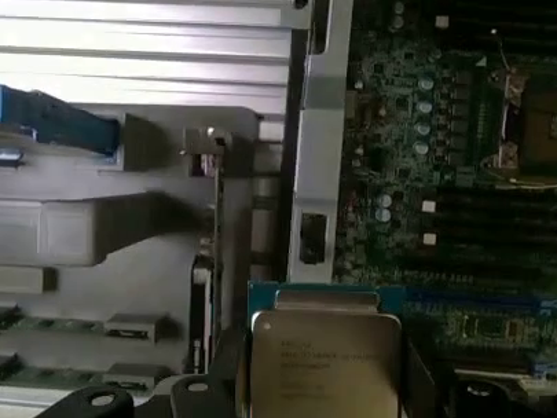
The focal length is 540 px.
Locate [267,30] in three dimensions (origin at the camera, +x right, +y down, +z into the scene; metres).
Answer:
(-0.008, -0.124, 0.372)

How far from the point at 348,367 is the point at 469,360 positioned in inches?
10.13

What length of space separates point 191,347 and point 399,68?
0.22 m

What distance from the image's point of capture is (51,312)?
38.8 centimetres

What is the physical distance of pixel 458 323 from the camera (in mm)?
361

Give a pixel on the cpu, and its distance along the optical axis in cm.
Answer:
(325, 385), 13.6 cm

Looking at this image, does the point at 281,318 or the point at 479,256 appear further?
the point at 479,256

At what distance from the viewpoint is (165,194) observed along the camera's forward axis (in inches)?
14.83

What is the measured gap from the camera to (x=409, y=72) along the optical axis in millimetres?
352

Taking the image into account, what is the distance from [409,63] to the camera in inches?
13.85

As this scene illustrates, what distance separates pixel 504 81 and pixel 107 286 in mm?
302

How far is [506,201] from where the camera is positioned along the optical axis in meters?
0.35

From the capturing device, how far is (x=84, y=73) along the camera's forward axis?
0.38 m

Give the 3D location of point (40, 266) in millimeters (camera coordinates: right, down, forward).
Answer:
(-168, 40, 381)

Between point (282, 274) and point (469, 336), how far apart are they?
0.430ft

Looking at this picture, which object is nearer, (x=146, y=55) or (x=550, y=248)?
(x=550, y=248)

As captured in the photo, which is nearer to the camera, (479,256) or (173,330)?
(479,256)

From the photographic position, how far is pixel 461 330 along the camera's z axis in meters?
0.36
